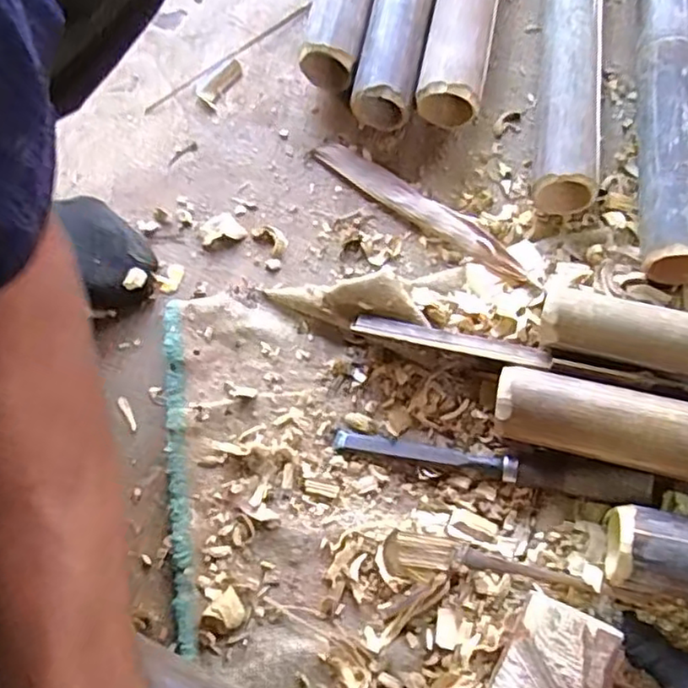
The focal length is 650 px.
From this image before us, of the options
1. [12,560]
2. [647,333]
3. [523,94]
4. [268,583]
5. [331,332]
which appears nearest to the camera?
[12,560]

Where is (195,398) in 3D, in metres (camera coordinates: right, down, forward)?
(-0.116, 0.046, 0.546)

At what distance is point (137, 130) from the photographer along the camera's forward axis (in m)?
0.648

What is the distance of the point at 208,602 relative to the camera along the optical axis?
19.26 inches

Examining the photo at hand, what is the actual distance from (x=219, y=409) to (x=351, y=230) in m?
0.193

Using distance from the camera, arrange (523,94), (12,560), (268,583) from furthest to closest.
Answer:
(523,94), (268,583), (12,560)

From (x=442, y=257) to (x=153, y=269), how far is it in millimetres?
251

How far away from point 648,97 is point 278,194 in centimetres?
33.7

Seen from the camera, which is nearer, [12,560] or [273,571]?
[12,560]

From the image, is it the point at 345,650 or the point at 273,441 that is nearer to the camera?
the point at 345,650

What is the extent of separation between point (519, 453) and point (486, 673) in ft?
0.517

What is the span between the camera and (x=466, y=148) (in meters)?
0.597

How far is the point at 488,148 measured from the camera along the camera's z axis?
0.593m

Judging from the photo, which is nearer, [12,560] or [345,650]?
[12,560]

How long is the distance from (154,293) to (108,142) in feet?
0.543

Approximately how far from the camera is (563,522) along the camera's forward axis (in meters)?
0.461

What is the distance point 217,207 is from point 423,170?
0.623 feet

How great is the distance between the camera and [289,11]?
0.682 metres

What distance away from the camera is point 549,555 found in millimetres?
450

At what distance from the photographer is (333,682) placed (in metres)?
0.460

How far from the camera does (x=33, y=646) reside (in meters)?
0.263

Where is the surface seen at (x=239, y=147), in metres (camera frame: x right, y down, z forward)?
(-0.092, -0.182, 0.631)

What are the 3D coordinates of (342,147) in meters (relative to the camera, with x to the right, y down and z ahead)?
(0.004, -0.179, 0.605)
